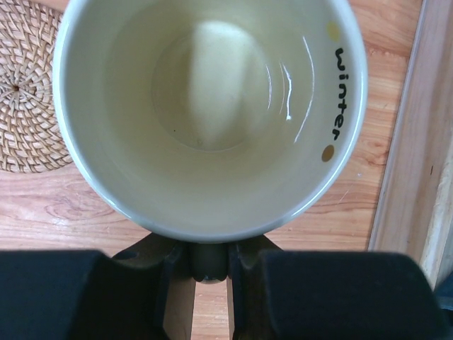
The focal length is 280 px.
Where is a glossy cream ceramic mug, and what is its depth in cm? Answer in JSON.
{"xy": [209, 115], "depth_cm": 15.1}
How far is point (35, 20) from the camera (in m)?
0.17
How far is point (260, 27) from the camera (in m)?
0.12
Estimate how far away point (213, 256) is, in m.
0.10
